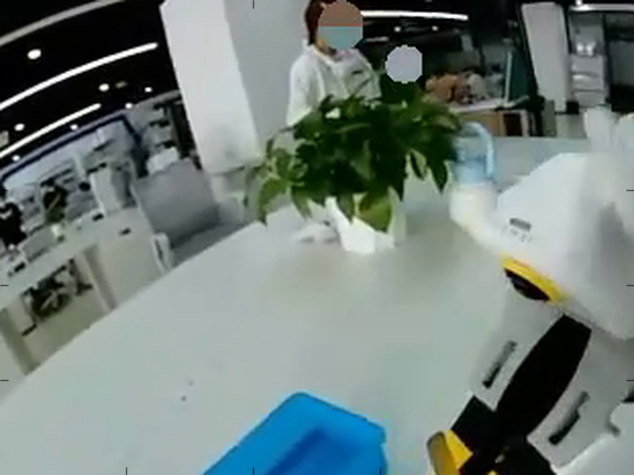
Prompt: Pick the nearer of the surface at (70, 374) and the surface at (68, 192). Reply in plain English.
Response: The surface at (70, 374), it seems.

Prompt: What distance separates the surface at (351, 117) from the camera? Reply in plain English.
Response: 0.72 meters or so.

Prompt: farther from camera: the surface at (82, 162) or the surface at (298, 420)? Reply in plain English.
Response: The surface at (82, 162) sits farther back.

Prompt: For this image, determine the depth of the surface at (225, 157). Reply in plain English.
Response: Somewhere near 3.27 meters.

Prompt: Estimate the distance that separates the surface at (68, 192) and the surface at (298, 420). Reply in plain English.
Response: Roughly 5.39 meters in a straight line.

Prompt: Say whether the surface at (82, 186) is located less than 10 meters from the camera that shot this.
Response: yes

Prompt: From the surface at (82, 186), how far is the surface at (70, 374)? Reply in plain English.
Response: Looks like 4.87 meters.

